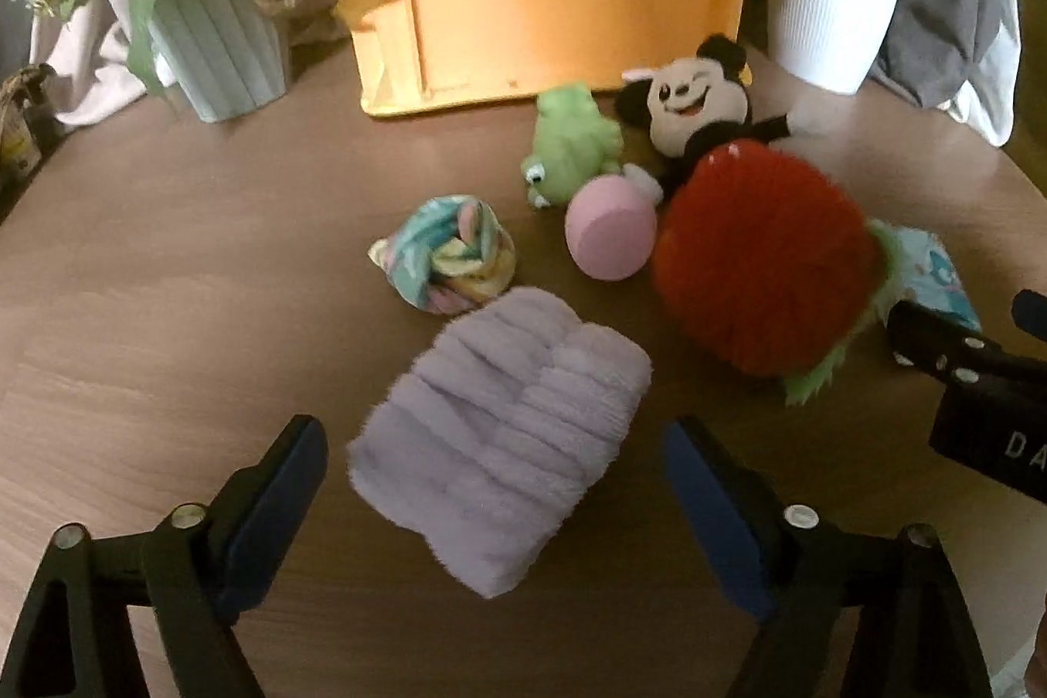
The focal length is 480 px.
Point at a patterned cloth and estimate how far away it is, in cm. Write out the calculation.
Pixel: (450, 259)
Opposite edges: (402, 296), (498, 220)
Apparent size = √((498 - 402)² + (296 - 220)²) = 122 px
Real size ≈ 4.3 cm
Distance from the camera = focal length · real size / apparent size = 480 · 4.3 / 122 = 16.9 cm
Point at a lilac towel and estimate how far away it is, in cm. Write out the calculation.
Pixel: (492, 437)
Opposite edges: (415, 360), (585, 491)
Apparent size = √((585 - 415)² + (491 - 360)²) = 215 px
Real size ≈ 5.2 cm
Distance from the camera = focal length · real size / apparent size = 480 · 5.2 / 215 = 11.6 cm
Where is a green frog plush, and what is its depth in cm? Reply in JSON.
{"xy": [578, 144], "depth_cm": 19.9}
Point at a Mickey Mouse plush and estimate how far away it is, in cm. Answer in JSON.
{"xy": [690, 106], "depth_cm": 21.2}
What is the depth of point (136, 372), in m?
0.173
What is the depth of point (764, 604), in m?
0.053
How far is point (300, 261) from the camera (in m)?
0.214
